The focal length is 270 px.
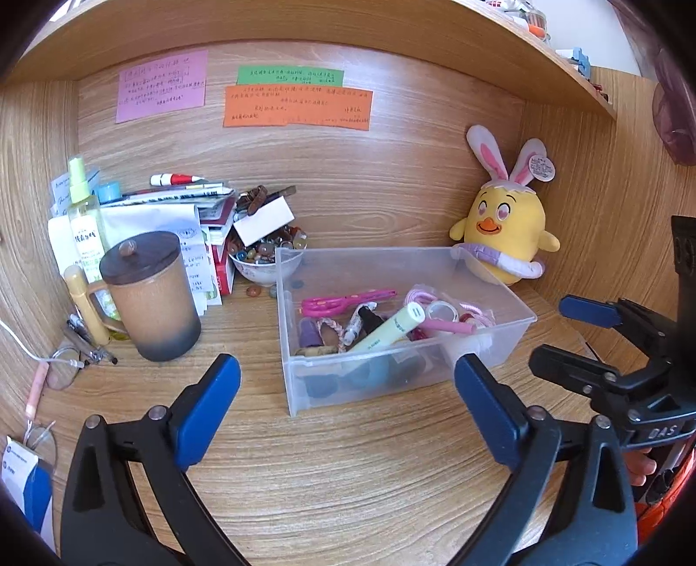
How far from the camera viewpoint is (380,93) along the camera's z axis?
32.4 cm

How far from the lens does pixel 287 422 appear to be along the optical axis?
0.665 feet

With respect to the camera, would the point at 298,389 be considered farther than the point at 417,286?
No

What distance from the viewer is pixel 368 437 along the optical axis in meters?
0.20

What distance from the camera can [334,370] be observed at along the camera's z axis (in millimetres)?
183

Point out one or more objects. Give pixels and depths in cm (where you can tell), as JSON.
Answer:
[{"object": "pale yellow tube", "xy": [383, 332], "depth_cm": 17.8}, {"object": "pink cord", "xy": [474, 311]}, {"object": "brown lidded mug", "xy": [150, 296], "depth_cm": 18.7}, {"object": "tape roll", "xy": [442, 311], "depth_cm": 26.6}, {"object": "clear plastic bin", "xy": [392, 383]}, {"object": "spray bottle", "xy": [85, 222]}]

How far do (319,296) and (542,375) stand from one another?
27.4cm

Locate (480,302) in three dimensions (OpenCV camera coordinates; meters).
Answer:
(0.176, 0.028, 0.323)

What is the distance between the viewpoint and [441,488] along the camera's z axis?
6.15 inches

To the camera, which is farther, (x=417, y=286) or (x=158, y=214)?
(x=417, y=286)

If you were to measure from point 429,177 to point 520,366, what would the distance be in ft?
1.09

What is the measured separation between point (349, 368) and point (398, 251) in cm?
18.7

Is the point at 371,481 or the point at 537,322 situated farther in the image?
the point at 537,322

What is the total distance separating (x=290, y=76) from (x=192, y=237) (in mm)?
249

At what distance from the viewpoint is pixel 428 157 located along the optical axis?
40.1 centimetres

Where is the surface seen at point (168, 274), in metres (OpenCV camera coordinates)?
(-0.158, -0.006, 0.198)

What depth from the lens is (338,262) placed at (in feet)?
1.05

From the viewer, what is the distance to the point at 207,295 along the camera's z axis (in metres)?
0.31
